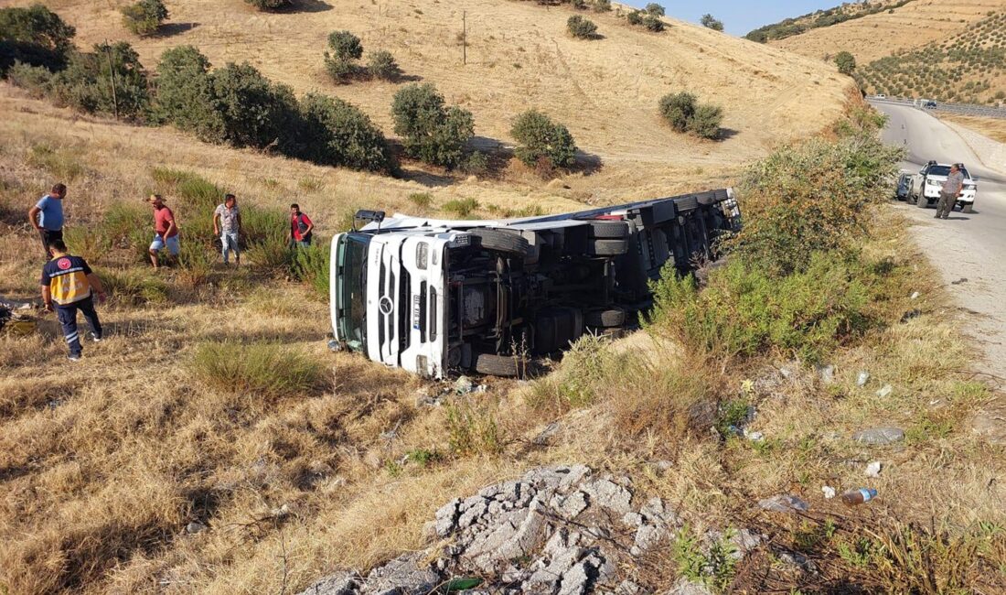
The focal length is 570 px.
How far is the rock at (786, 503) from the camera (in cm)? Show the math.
Opposite edges: (757, 503), (807, 503)
True span ≈ 29.9 cm
Apparent span = 807 - 757 = 50 px
Distance from the camera = focal length * true span / apparent span = 570 * 29.9 / 50 = 340.9 cm
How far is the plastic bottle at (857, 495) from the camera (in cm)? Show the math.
Opposite edges: (842, 499), (877, 493)
True span ≈ 21.8 cm
Apparent span = sqrt((877 - 842)^2 + (499 - 493)^2) = 36 px
Distance from the camera = focal length * true span / apparent span = 570 * 21.8 / 36 = 345.2 cm
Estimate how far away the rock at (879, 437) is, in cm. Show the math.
Opposite edges: (853, 438), (904, 434)
True span ≈ 37.4 cm
Apparent span = sqrt((904 - 853)^2 + (438 - 434)^2) = 51 px
Distance from the camera = focal length * true span / apparent span = 570 * 37.4 / 51 = 418.0 cm
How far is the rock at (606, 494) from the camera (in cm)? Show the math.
Opposite edges: (580, 486), (631, 506)
True span ≈ 34.1 cm
Apparent span = sqrt((631 - 580)^2 + (506 - 486)^2) = 55 px
Distance from the camera = focal length * true span / apparent span = 570 * 34.1 / 55 = 353.4 cm
